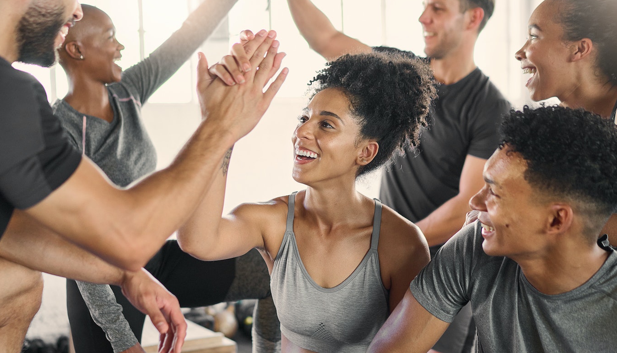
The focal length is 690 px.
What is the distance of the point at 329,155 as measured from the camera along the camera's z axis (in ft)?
5.88

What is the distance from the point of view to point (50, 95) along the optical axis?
4666 millimetres

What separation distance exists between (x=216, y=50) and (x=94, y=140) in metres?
2.83

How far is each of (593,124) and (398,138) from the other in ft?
2.10

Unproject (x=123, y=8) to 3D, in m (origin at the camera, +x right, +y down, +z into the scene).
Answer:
(-1.35, -1.23, 4.95)

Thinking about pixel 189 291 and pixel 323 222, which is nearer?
pixel 323 222

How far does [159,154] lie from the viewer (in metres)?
4.98

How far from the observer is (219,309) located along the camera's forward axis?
4631 mm

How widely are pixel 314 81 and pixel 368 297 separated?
0.65 metres

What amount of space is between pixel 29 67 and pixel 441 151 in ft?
9.99

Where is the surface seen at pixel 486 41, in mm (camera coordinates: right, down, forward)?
(1663, -1267, 6558)

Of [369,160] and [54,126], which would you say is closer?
[54,126]

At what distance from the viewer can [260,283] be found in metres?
2.26

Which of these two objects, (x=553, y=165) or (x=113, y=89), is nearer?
(x=553, y=165)

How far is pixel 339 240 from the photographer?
5.71ft

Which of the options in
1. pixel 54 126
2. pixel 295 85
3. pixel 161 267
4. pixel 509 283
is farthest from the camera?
pixel 295 85

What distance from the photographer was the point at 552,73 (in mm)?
1940

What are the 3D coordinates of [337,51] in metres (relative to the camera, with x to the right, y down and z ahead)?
(0.13, -0.55, 3.04)

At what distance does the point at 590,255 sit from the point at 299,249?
2.25 feet

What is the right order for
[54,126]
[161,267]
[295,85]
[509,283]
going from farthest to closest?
[295,85], [161,267], [509,283], [54,126]

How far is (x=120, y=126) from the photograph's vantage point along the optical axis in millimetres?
2286

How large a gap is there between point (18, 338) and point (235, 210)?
0.60m

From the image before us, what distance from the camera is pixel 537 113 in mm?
1433
